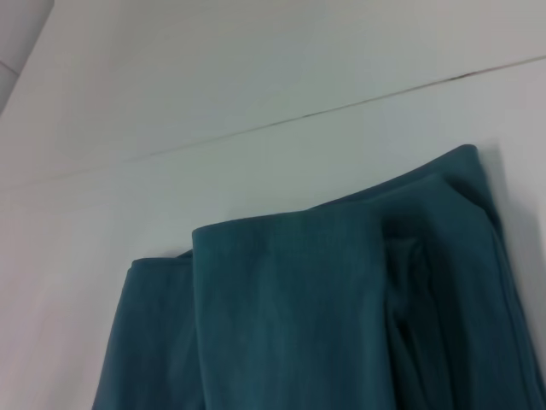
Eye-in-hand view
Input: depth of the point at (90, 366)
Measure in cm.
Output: About 39.2 cm
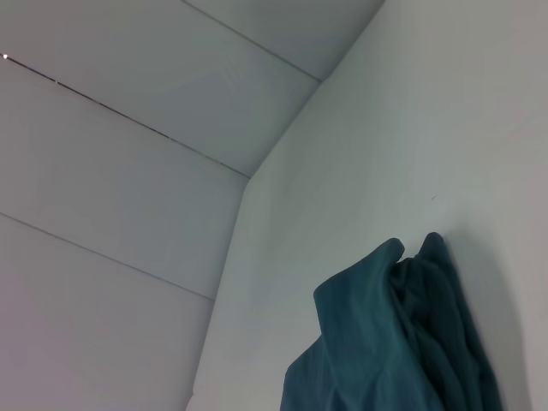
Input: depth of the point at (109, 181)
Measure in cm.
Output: About 119.1 cm
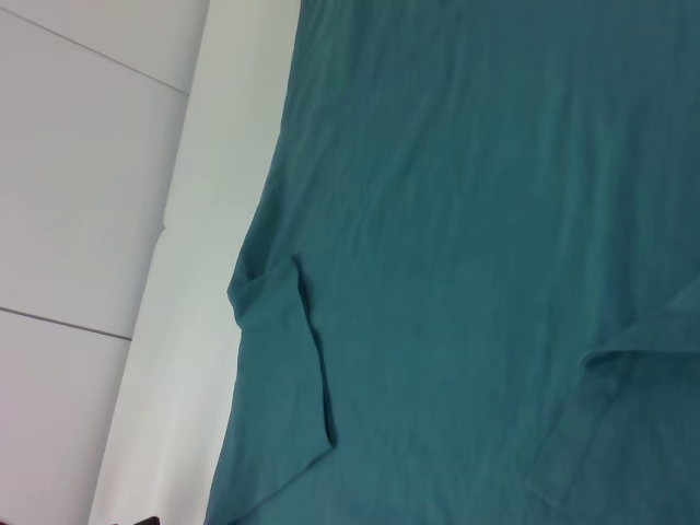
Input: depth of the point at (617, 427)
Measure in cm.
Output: About 29.1 cm
